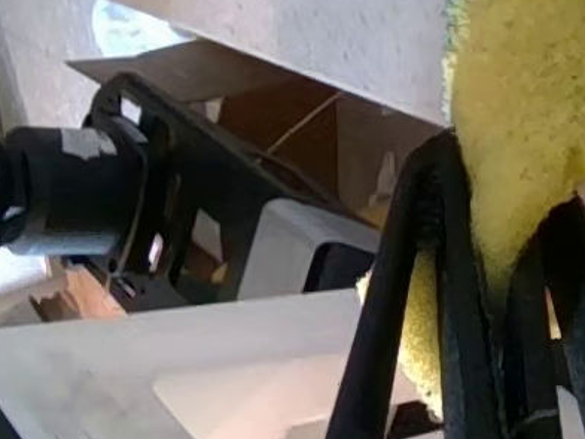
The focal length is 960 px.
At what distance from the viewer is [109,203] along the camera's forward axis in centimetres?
66.4

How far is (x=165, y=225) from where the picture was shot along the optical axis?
0.686 m

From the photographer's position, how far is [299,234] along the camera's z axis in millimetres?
572

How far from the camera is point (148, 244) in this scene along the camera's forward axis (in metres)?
0.685

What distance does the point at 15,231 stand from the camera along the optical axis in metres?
0.624

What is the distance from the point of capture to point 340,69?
47.6 cm

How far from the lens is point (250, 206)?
61.5 centimetres

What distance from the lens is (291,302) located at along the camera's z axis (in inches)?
18.38

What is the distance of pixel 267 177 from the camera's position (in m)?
0.616
